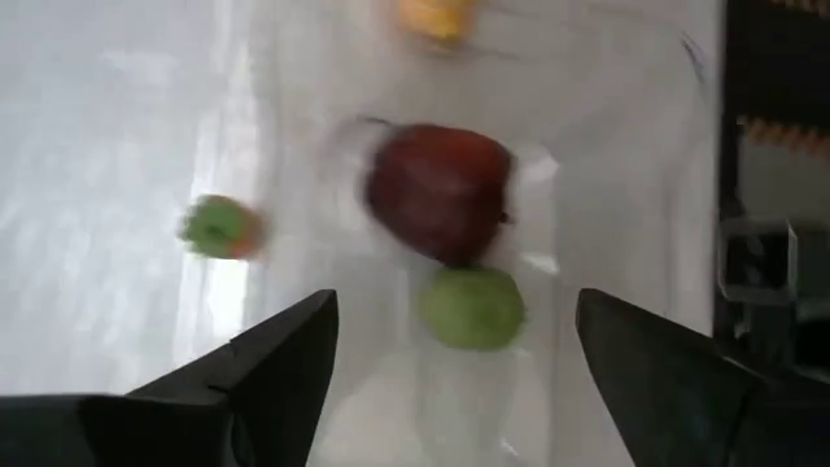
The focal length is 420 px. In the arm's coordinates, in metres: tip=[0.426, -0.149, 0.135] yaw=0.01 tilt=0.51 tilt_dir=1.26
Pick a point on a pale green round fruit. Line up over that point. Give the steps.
Pale green round fruit: at (471, 300)
Spot straight below the gripper: (397, 301)
Offset right in the picture: about 0.028 m
Offset up in the picture: about 0.002 m
Picture right, in the arm's axes = (cos(yaw), sin(yaw)) = (cos(0.01), sin(0.01)) = (1.000, 0.010)
Picture up, in the arm's axes = (-sin(yaw), cos(yaw)) = (-0.010, 1.000)
Move = offset right * picture right + offset up * picture up = 0.028 * (1.000, 0.010) + 0.002 * (-0.010, 1.000) = (0.028, 0.002) m
Goal = tip + move = (0.426, -0.149) + (0.028, 0.002) = (0.454, -0.147) m
Length of the move = sqrt(0.028^2 + 0.002^2) = 0.028 m
Already lined up (within 0.02 m)? 0.028 >= 0.02, so no
